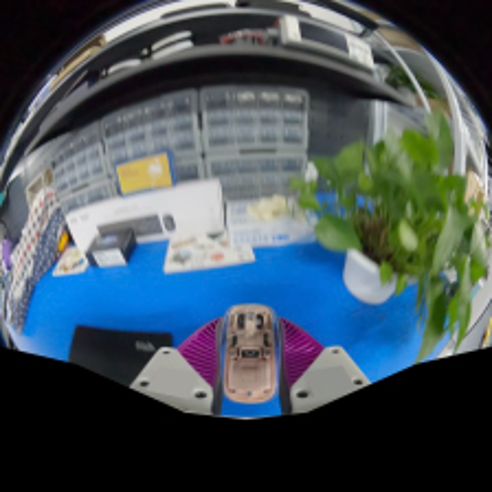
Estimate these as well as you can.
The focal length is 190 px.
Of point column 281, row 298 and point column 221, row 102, point column 281, row 298 is lower.
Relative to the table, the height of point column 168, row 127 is 29.7 cm.
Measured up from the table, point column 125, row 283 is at 0.0 cm.
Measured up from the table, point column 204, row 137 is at 25.3 cm.
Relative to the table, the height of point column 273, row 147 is 21.3 cm.
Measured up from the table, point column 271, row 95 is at 36.4 cm.
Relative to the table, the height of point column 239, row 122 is 28.6 cm.
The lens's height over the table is 28.9 cm.
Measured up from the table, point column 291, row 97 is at 36.3 cm.
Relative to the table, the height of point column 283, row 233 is 3.1 cm.
